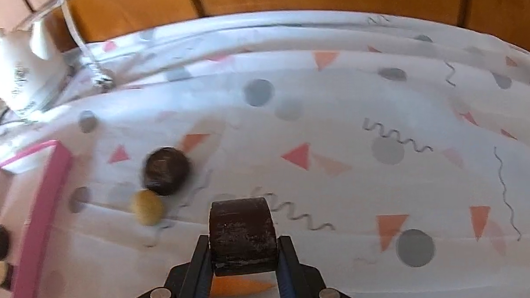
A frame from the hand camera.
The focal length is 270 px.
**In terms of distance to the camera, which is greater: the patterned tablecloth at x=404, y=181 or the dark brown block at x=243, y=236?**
That's the patterned tablecloth.

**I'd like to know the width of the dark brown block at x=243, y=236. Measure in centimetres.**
Maybe 2.8 cm.

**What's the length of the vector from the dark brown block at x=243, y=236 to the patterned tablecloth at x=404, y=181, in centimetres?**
I'd say 14.8 cm.

